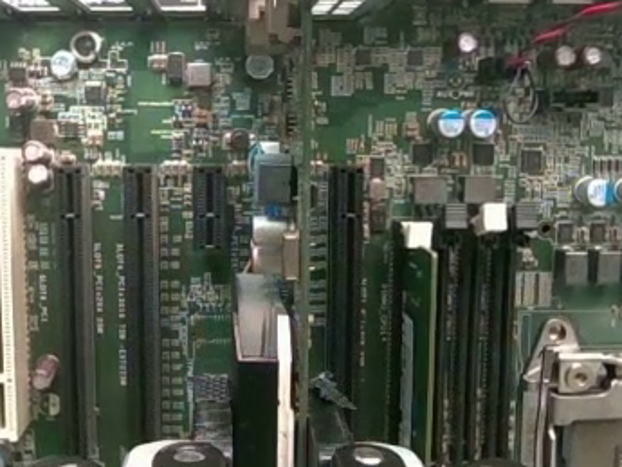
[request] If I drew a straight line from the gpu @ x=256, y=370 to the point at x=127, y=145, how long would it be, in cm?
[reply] 10.9 centimeters
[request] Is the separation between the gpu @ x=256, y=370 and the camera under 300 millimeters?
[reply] yes
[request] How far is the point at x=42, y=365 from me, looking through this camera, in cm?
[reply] 21.2 centimeters
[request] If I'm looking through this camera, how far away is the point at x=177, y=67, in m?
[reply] 0.207 meters
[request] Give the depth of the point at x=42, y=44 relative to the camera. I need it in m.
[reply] 0.200 meters
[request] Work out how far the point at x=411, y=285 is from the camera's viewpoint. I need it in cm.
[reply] 21.2 centimeters
